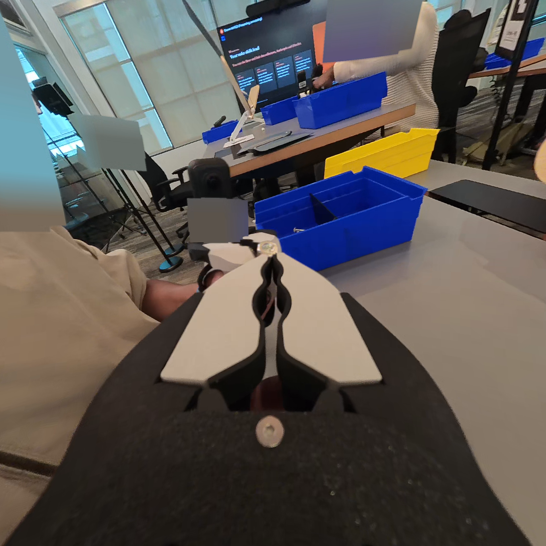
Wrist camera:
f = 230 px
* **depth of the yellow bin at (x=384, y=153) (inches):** 23.8
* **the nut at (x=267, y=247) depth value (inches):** 5.9
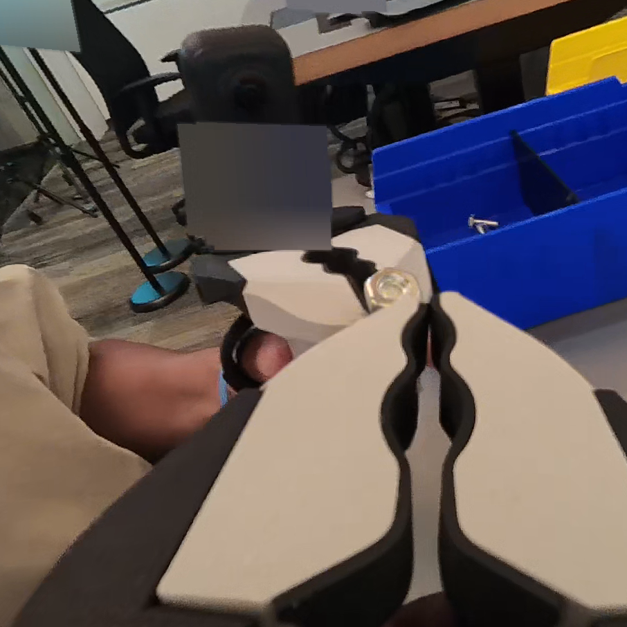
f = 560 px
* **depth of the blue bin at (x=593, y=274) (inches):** 15.0
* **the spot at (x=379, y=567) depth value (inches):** 2.6
